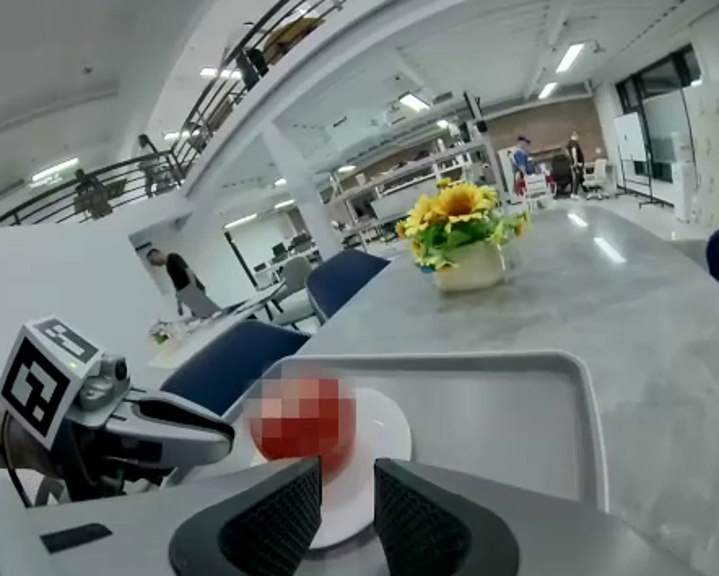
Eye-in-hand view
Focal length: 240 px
Guess how far the red apple located at (301, 417) is from the lens.
(A) 0.14 meters
(B) 0.08 meters
A
the point at (285, 233) vs the point at (122, 301), which is further away
(A) the point at (122, 301)
(B) the point at (285, 233)
B
Report the depth value at the point at (358, 145).
(A) 4.73 meters
(B) 2.54 meters
B
How far off is the point at (244, 248) from whoever took this picture?
(A) 7.75 meters
(B) 5.17 meters
B
Based on this photo, what's the distance between the point at (122, 301) and the red apple located at (301, 417)?
(A) 2.84 meters
(B) 7.65 meters
(C) 1.73 meters
(D) 4.66 meters
A
Quick one: depth of the point at (127, 331)?
(A) 2.82 meters
(B) 1.79 meters
(C) 4.44 meters
B
Range to the point at (549, 178)?
(A) 6.48 meters
(B) 3.89 meters
B
depth of the point at (374, 153)
(A) 1.60 meters
(B) 2.84 meters
B
